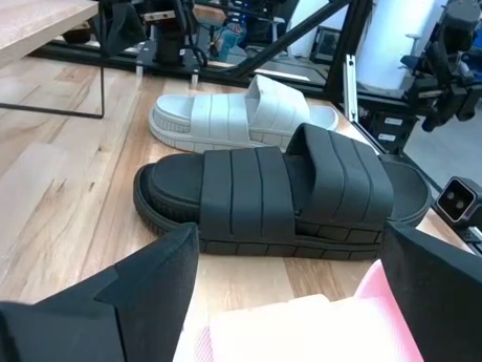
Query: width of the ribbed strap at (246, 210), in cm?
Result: about 7.7 centimetres
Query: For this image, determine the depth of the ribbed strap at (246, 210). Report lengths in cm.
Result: about 28.4 centimetres
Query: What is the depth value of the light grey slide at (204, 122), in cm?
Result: about 42.9 centimetres
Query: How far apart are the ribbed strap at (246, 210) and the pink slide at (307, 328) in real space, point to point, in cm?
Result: about 12.0 centimetres
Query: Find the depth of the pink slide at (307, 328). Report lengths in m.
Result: about 0.183 metres
